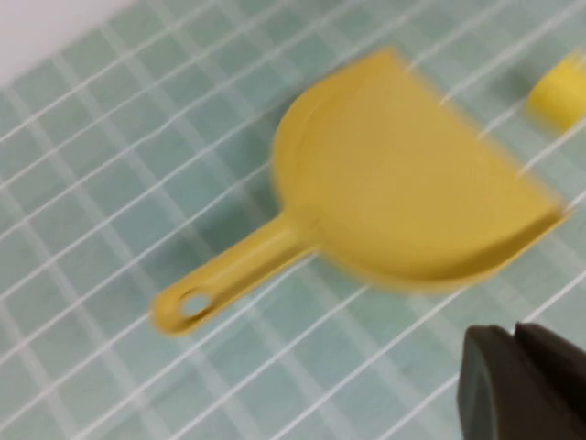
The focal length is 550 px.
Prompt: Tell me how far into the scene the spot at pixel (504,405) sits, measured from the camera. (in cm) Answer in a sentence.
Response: The photo places the spot at pixel (504,405) at a depth of 8 centimetres.

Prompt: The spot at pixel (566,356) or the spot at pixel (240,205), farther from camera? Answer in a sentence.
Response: In this photo, of the spot at pixel (566,356) and the spot at pixel (240,205), the more distant one is the spot at pixel (240,205).

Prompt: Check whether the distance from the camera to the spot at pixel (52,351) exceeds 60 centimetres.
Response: no

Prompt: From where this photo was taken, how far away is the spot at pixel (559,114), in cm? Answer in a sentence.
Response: The spot at pixel (559,114) has a depth from the camera of 41 centimetres.

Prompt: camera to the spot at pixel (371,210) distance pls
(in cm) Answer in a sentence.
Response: From where the picture was taken, the spot at pixel (371,210) is about 41 centimetres away.

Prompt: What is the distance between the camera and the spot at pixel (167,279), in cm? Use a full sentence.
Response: The distance from the camera to the spot at pixel (167,279) comes out to 43 centimetres.

